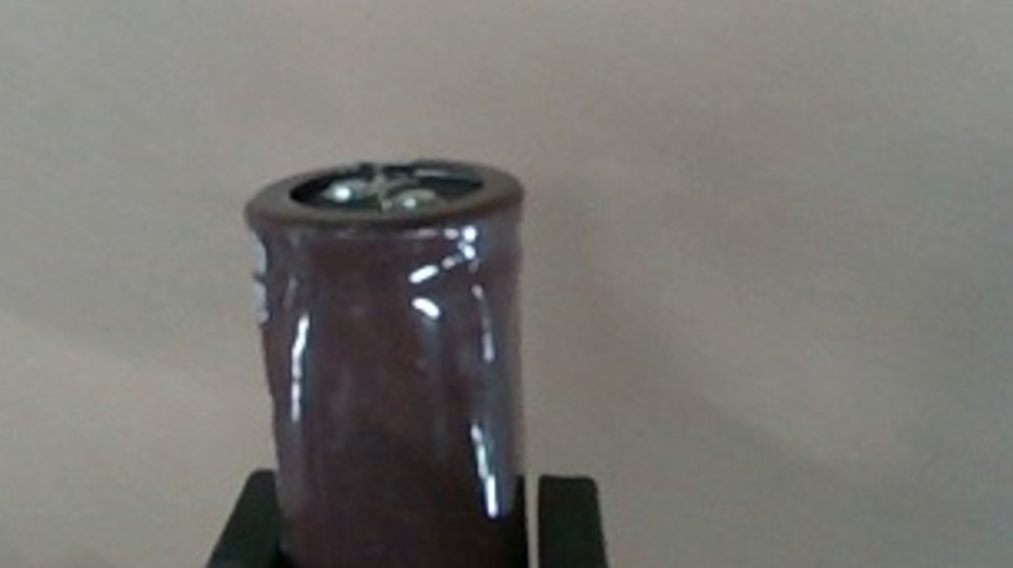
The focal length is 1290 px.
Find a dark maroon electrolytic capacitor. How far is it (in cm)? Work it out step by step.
Location: (390, 260)
Edge pixels: (281, 471), (520, 464)
Apparent span = √((520 - 281)² + (471 - 464)²) = 239 px
Physical span ≈ 2.6 cm
Depth = focal length × physical span / apparent span = 1290 × 2.6 / 239 = 14.0 cm
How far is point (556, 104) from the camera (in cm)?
20.8
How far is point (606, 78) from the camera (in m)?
0.21
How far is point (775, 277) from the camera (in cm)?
21.1
